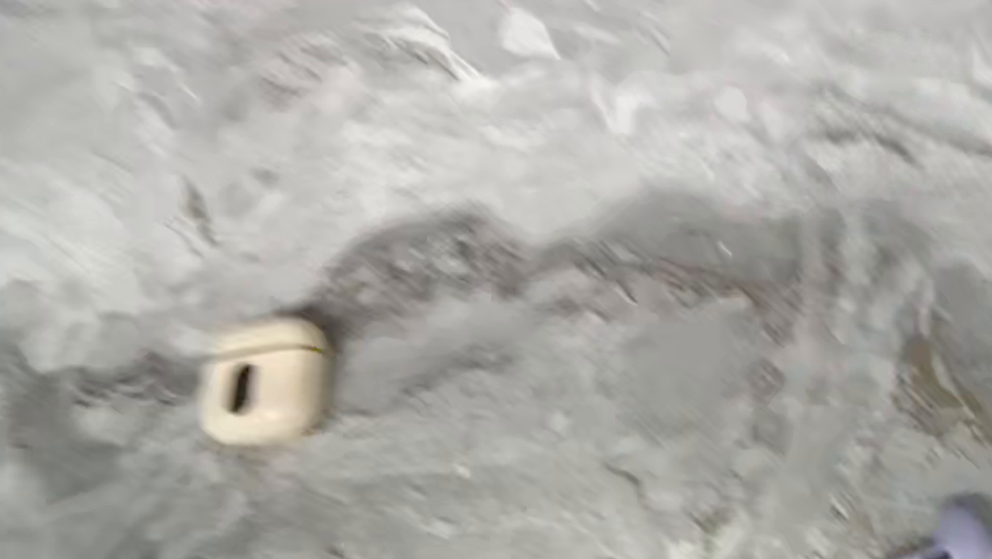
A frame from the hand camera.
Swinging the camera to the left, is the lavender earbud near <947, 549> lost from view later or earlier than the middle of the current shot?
Earlier.

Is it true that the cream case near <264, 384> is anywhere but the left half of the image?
No.

